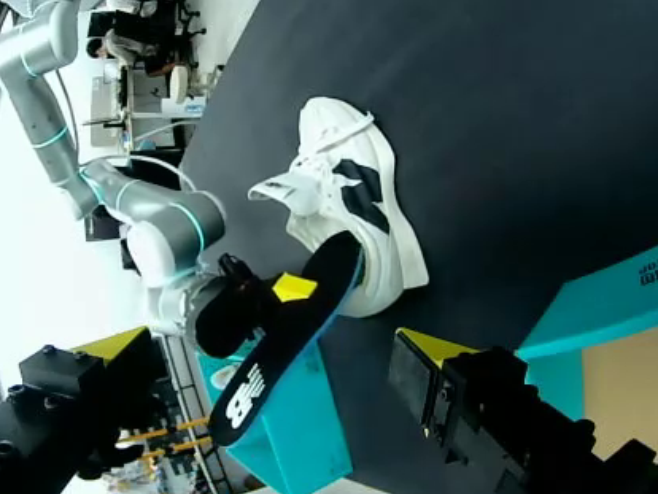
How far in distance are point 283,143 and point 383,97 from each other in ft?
0.80

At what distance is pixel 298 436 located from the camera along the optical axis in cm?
51.4

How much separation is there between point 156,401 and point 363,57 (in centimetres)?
273.6

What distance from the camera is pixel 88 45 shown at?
103.03 inches

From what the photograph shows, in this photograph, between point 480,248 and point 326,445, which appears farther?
point 326,445

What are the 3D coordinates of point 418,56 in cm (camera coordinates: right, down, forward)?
(11.1, -21.2, 33.1)

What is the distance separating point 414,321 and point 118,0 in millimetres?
4134

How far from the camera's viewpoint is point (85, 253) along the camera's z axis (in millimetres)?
2626

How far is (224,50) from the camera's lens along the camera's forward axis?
8.062 ft

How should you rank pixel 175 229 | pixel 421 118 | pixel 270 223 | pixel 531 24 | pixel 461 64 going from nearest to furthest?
pixel 531 24
pixel 461 64
pixel 421 118
pixel 175 229
pixel 270 223

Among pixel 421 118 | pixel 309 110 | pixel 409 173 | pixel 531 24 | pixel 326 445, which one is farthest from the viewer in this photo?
pixel 326 445

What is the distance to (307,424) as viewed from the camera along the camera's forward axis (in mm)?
530

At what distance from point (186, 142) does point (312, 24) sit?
3309 millimetres

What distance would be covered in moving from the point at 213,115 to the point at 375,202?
64.2 centimetres

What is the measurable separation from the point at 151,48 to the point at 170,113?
92.5 centimetres

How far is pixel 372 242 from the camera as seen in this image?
1.160 ft

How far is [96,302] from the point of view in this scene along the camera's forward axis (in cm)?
261.7

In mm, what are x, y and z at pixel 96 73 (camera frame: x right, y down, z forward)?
(-2756, -2060, 2921)

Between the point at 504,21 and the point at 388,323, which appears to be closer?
the point at 504,21

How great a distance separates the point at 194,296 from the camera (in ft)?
1.39

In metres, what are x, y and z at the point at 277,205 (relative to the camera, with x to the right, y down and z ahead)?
(-0.097, -0.078, 0.625)

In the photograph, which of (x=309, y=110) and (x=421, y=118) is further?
(x=309, y=110)

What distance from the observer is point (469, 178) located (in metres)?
0.32
